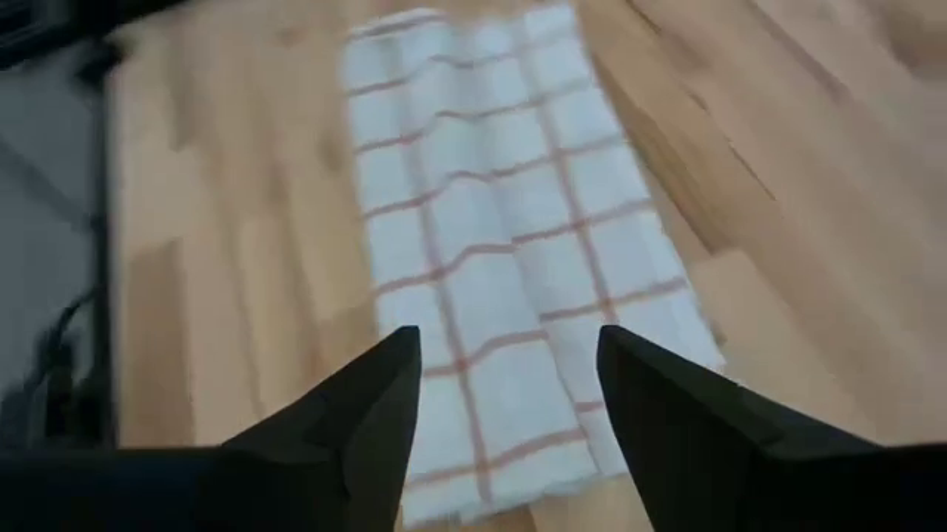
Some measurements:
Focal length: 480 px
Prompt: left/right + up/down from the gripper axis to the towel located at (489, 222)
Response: 0.1 centimeters to the right, then 3.1 centimeters down

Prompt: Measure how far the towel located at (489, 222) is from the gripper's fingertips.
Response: 22.5 centimeters

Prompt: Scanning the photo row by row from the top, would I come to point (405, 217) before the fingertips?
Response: yes

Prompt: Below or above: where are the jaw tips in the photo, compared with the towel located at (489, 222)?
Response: below

